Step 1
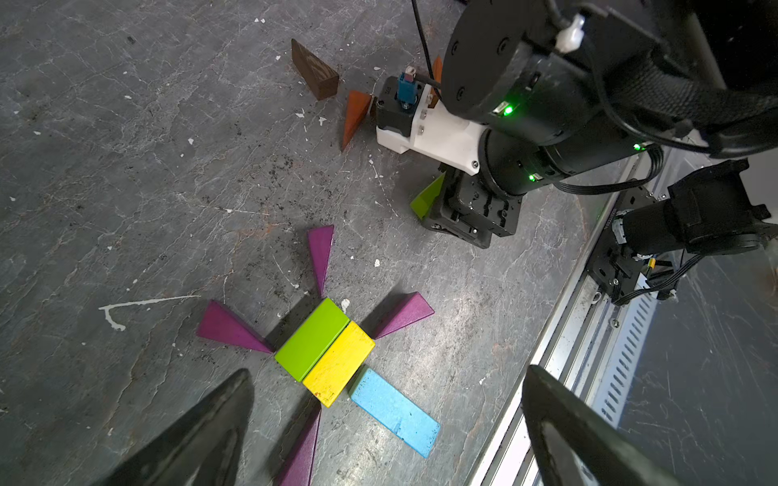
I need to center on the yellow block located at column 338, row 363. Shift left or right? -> Left for the yellow block located at column 338, row 363.
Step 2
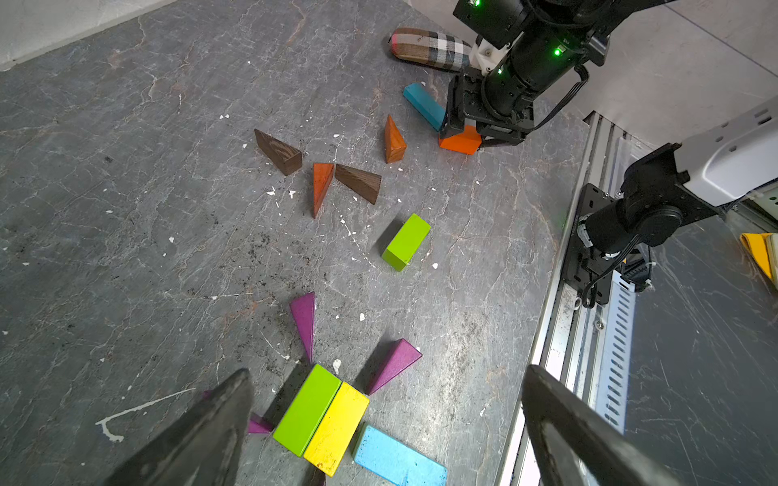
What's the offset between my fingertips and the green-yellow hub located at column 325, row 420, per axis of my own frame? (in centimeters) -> Looks like 5.4 centimeters left, 15.2 centimeters down and 7.7 centimeters forward.
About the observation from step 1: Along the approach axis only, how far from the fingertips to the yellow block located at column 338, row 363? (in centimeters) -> Something like 9.4 centimeters.
